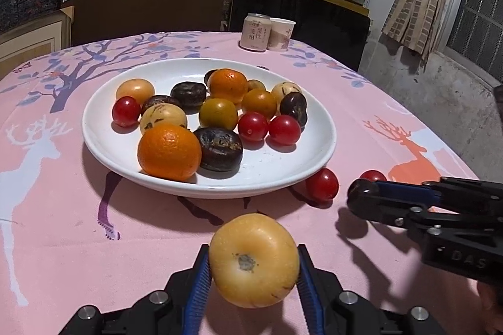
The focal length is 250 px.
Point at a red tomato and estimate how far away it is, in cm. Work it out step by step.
Pixel: (323, 185)
Edge pixels: (309, 196), (336, 177)
Span in the image = sqrt((336 - 309)**2 + (196 - 177)**2) = 33 px
Real span ~ 2.8 cm
Depth = focal length * real span / span in the image = 250 * 2.8 / 33 = 21.2 cm
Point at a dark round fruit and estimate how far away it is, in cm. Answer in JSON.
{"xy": [221, 145], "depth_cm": 19.1}
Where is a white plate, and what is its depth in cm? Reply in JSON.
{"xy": [266, 170], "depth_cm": 20.9}
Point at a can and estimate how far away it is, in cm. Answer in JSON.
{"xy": [257, 25], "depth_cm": 45.9}
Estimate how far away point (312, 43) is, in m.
1.309
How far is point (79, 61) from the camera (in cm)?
35.0
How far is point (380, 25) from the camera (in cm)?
129.0
